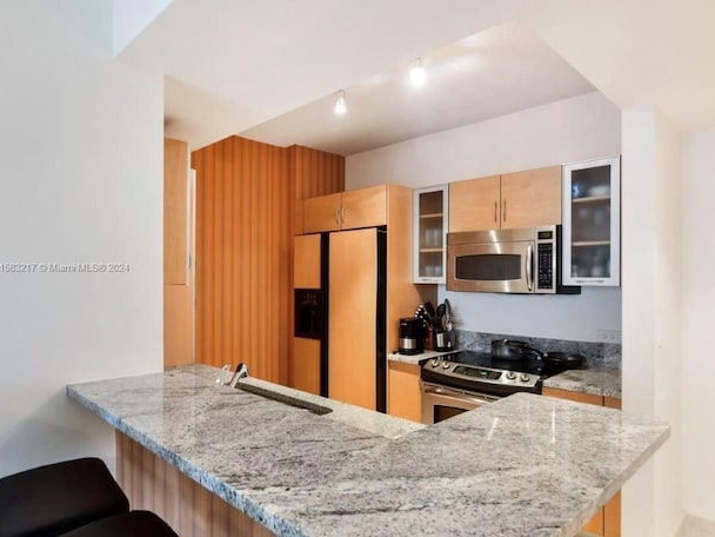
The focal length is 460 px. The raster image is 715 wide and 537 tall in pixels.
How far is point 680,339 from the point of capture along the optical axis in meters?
2.49

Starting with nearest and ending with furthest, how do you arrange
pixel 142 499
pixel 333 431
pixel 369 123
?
pixel 333 431, pixel 142 499, pixel 369 123

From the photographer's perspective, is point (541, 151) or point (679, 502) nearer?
point (679, 502)

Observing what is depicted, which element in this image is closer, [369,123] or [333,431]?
[333,431]

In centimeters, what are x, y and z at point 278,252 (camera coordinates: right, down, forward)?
(-69, -14, 398)

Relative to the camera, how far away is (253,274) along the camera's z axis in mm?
3788

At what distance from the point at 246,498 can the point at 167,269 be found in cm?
168

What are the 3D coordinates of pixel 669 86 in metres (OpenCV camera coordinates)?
(1.27, -0.74, 1.85)

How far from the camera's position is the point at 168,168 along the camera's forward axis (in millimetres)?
2289

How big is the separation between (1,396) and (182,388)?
567 mm

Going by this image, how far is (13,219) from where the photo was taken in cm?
153

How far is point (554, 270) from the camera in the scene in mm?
2743

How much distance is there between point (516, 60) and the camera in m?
2.44

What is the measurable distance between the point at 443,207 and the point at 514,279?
2.51 ft

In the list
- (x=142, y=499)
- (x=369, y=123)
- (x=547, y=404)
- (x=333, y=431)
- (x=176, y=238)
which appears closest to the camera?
(x=333, y=431)

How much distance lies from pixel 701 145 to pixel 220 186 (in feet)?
10.3

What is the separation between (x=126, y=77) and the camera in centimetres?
179

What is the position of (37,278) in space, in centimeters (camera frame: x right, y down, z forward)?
(-110, 3, 158)

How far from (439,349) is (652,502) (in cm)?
164

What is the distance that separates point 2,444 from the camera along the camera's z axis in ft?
4.96

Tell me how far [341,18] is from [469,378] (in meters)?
2.12

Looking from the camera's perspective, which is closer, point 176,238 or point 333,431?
point 333,431

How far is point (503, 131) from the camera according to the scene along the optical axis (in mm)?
3298
